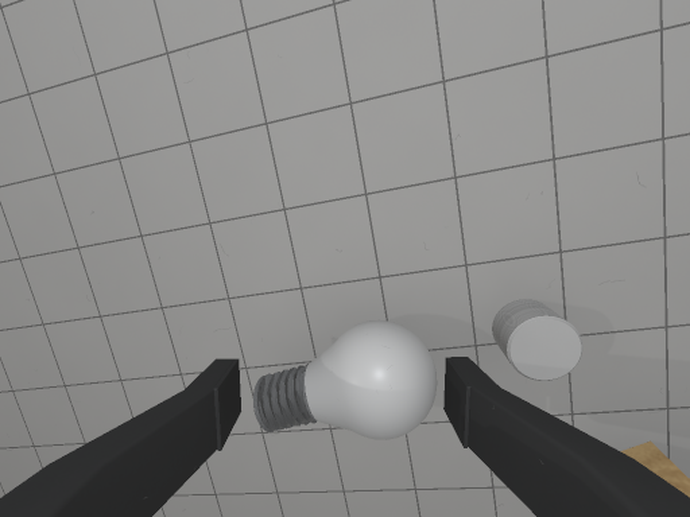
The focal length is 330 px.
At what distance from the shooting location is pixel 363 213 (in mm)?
156

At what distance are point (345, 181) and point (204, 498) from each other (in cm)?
21.3

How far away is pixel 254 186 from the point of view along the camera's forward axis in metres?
0.161

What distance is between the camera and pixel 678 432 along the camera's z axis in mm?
154

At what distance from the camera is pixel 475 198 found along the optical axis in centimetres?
14.8

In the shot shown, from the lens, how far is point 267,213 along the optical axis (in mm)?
163

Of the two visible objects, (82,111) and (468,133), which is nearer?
(468,133)

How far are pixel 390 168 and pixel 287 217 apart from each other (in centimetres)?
5.5

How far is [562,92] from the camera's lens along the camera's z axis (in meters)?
0.135

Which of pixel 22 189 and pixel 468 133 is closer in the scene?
pixel 468 133

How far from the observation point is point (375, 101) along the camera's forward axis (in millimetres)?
146

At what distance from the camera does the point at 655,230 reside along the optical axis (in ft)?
0.458

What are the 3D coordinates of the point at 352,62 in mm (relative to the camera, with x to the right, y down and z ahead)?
(3, -86, 144)

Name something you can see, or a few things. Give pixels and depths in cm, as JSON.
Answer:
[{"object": "cylinder", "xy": [537, 339], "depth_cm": 13.2}, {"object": "bulb", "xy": [355, 385], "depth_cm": 12.3}]

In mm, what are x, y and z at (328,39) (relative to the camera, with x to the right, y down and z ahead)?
(-7, -96, 144)

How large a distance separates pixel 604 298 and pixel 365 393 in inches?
4.60

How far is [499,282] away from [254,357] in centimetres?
13.2

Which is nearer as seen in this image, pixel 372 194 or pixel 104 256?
pixel 372 194
